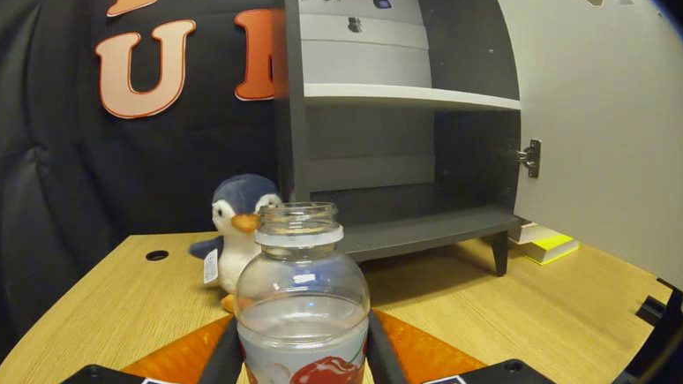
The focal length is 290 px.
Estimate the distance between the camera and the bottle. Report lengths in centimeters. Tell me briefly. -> I'd estimate 10.1cm.
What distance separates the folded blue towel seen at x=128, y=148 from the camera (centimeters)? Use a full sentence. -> I can't tell, because I don't see any folded blue towel.
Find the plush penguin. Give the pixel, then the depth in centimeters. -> x=234, y=222, 35.2cm
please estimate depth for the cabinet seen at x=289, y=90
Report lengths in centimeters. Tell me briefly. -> Approximately 26.9cm.
